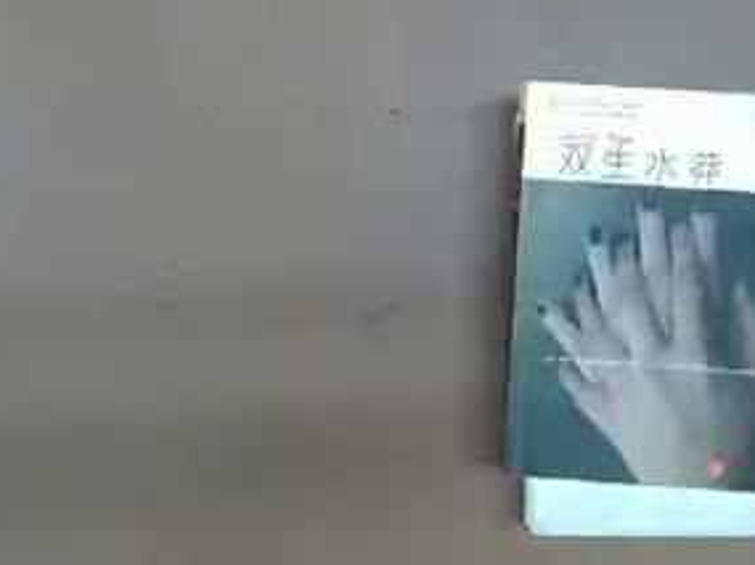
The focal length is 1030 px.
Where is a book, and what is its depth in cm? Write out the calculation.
Pixel: (684, 216)
Opposite edges: (675, 534), (685, 91)
Size in the image = sqrt((685 - 675)^2 + (534 - 91)^2) = 443 px
True size ≈ 24.2 cm
Depth = focal length * true size / size in the image = 1030 * 24.2 / 443 = 56.3 cm
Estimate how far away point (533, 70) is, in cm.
58.8
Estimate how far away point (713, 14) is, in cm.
58.4
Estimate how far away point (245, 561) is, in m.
0.610
